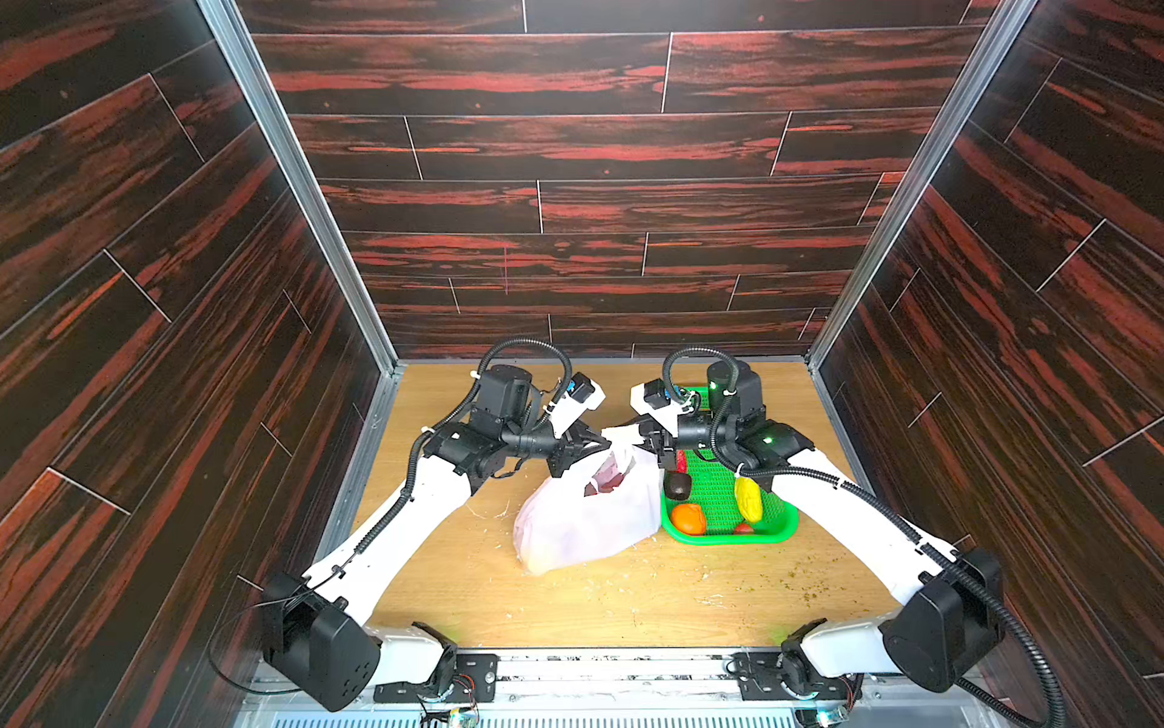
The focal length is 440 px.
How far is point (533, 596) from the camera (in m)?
0.846
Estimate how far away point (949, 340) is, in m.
0.797
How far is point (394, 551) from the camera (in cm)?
45.3
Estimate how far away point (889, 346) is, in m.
0.964
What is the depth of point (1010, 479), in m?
0.683
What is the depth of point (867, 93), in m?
0.760
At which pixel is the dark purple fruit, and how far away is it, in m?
(677, 486), 0.926 m
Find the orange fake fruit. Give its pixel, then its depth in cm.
(689, 519), 86.7 cm
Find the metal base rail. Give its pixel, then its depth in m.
(558, 688), 0.755 m
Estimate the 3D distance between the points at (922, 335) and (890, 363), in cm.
9.8
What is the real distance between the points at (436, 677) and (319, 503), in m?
0.491
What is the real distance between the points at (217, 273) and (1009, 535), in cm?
128.9
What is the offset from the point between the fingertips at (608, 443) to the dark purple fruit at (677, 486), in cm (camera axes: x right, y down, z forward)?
15.7, 11.0, 22.4
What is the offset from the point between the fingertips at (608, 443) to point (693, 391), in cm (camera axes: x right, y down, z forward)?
10.8, -8.0, -9.9
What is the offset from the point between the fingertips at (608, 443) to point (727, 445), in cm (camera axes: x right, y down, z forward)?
15.2, -0.7, -10.7
